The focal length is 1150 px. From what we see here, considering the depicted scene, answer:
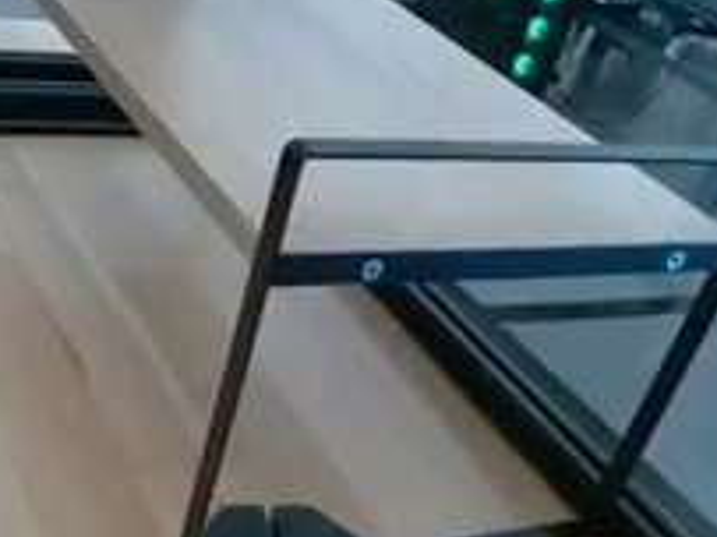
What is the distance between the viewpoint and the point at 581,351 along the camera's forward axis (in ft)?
8.491

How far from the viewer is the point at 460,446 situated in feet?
1.832

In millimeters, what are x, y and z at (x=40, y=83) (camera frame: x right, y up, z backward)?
(-219, 128, -771)

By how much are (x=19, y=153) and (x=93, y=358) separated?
0.227 m

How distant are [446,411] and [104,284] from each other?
189 millimetres

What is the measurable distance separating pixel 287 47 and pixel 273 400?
0.162m

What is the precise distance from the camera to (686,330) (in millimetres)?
491

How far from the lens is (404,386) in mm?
589

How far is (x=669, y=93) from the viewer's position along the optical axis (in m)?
4.024

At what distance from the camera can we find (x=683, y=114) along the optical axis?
389.8 centimetres

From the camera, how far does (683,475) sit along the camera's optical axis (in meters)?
2.252

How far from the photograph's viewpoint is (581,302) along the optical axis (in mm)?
2811

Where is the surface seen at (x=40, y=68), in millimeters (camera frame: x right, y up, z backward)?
(-223, 140, -786)

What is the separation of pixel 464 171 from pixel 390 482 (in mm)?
151

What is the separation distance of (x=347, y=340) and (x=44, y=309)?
0.534ft

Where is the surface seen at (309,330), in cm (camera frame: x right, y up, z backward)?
(-2.8, -3.3, -61.1)

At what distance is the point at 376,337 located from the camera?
625 mm
